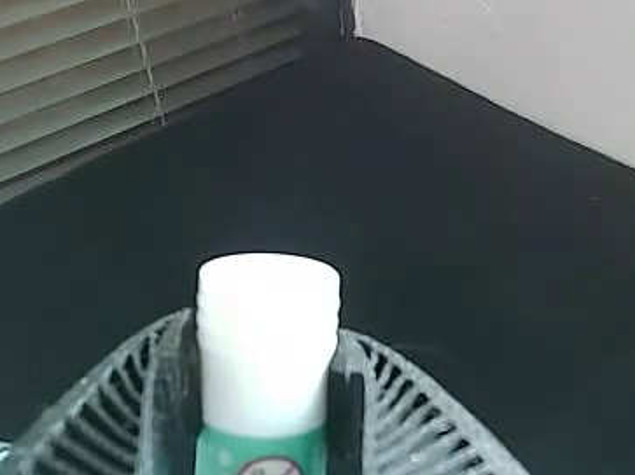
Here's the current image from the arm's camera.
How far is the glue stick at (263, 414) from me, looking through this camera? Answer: 116 mm, roughly.
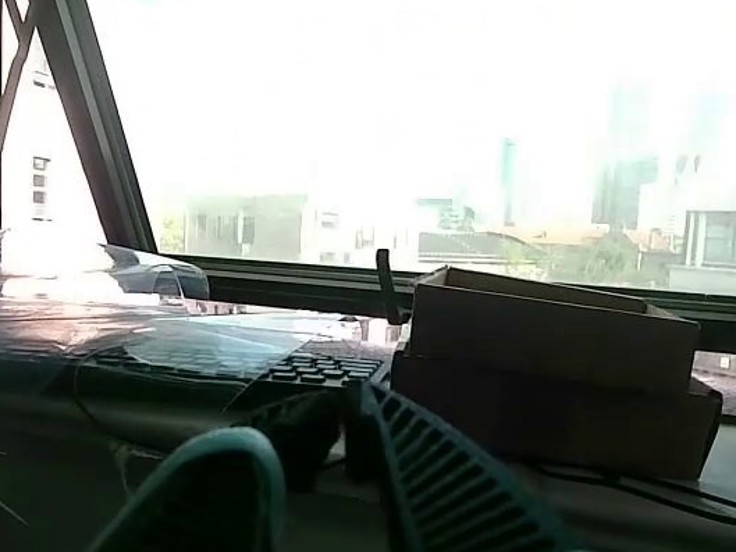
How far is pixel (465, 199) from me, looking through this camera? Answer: 697 mm, roughly.
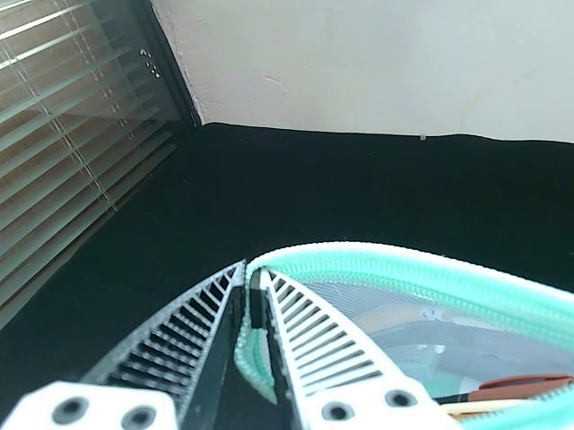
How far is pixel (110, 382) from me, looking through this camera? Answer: 82 mm, roughly.
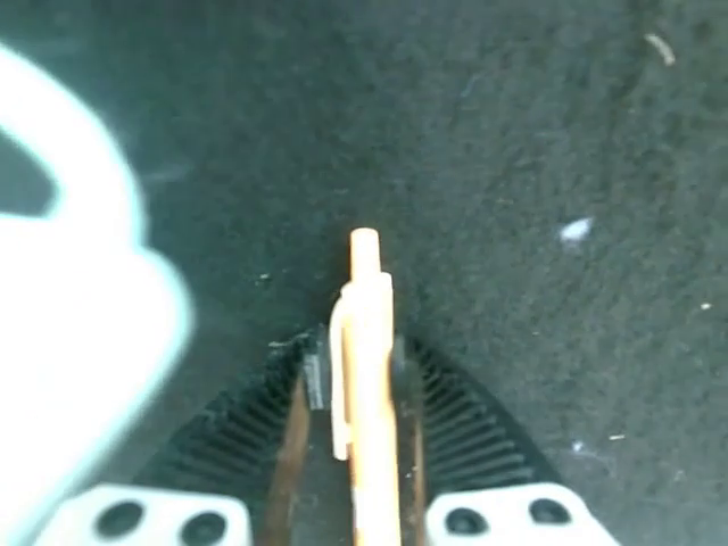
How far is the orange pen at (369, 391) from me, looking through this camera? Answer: 124 mm, roughly.
